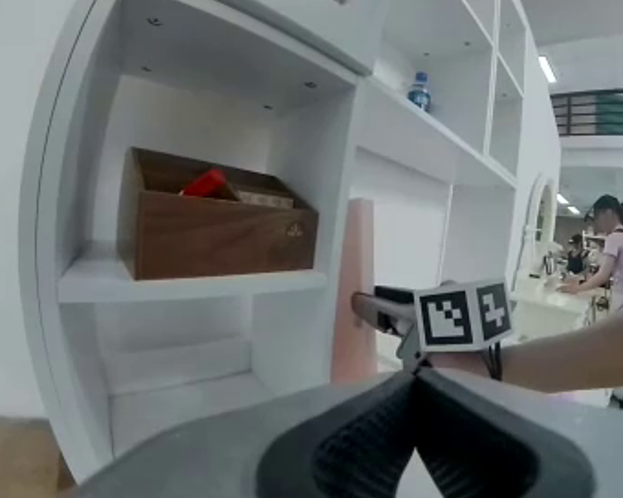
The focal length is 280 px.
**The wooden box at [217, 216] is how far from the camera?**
around 26.6 cm

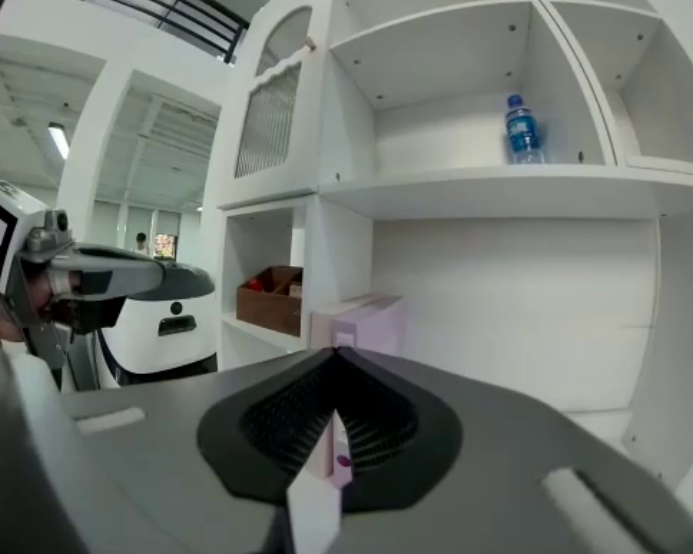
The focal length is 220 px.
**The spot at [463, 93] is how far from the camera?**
around 36.9 cm

